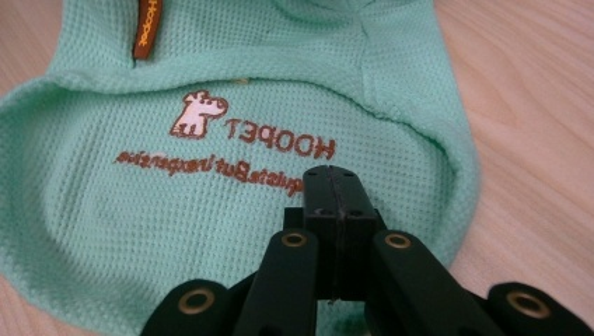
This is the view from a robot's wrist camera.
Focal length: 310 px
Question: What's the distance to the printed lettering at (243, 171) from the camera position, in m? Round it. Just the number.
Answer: 0.12

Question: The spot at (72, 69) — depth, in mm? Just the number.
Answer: 141

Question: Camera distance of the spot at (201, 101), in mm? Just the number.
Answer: 134

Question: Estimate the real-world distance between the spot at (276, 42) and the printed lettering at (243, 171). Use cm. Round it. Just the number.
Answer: 7

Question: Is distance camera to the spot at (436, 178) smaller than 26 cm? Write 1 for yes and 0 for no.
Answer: 1

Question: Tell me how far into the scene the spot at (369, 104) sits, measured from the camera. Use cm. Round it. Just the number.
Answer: 13

